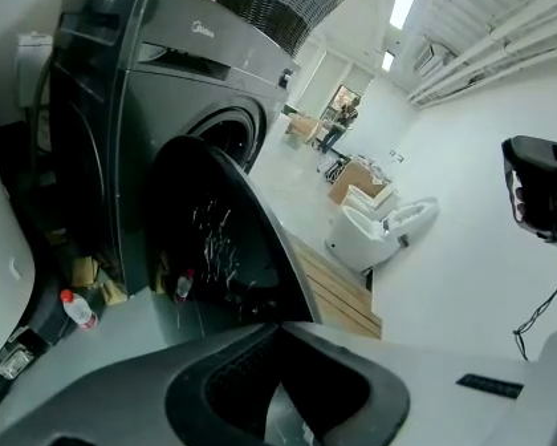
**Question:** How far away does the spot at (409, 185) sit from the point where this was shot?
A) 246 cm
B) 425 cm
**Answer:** A

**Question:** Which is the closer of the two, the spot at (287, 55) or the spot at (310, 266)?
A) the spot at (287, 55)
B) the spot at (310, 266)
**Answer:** A

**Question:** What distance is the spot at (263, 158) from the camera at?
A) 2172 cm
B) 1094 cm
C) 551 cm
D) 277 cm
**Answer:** D

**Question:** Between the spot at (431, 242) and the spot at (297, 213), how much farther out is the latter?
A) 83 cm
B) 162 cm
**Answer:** A

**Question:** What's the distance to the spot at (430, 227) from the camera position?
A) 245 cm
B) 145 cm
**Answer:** B

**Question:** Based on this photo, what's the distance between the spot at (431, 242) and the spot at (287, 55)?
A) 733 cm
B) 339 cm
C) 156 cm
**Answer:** C

